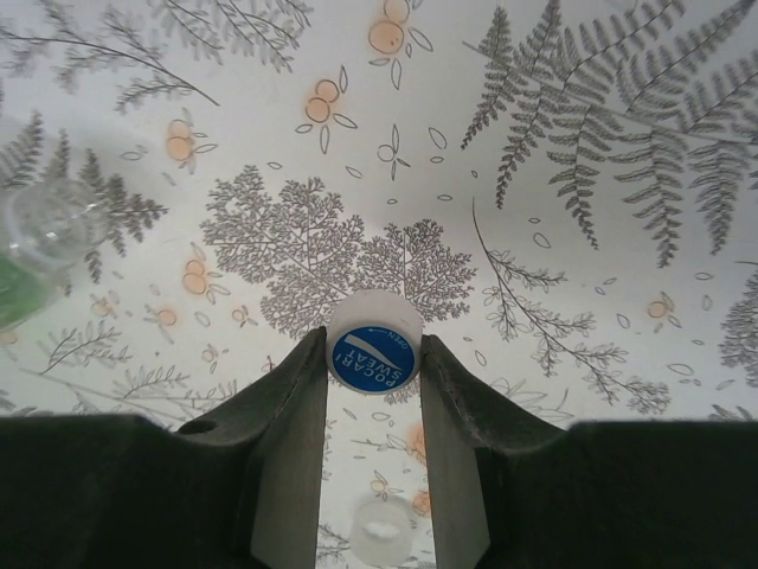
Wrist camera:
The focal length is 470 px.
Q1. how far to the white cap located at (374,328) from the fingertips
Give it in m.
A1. Around 0.020m.

